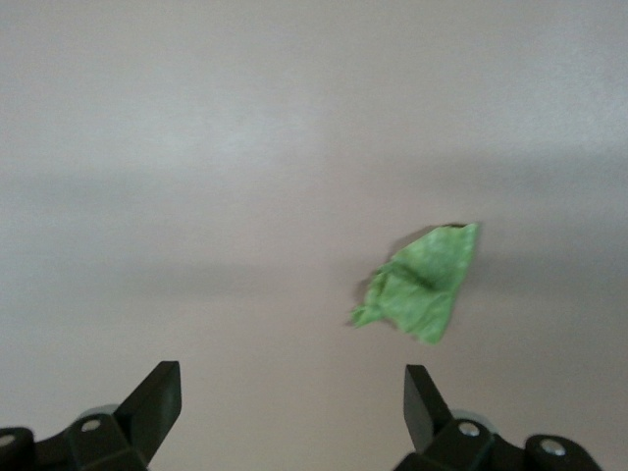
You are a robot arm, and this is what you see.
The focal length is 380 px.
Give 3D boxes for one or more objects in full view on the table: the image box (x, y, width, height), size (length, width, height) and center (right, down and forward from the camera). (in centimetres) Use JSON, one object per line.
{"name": "green cloth", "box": [352, 224, 127, 119], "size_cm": [11.8, 8.1, 1.9], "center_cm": [9.0, 3.8, 34.1]}

